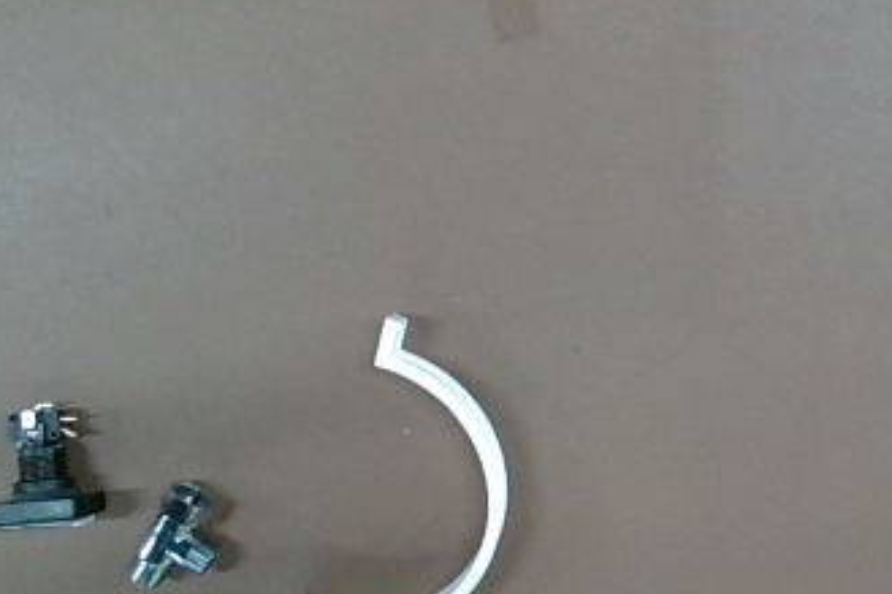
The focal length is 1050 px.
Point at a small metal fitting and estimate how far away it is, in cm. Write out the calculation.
Location: (172, 546)
Edge pixels: (154, 527), (215, 556)
Size in the image = √((215 - 154)² + (556 - 527)²) = 68 px
Physical size ≈ 3.6 cm
Depth = focal length · physical size / size in the image = 1050 · 3.6 / 68 = 55.6 cm
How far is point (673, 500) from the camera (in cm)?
56.4
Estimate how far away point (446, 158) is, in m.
0.537
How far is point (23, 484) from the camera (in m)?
0.558
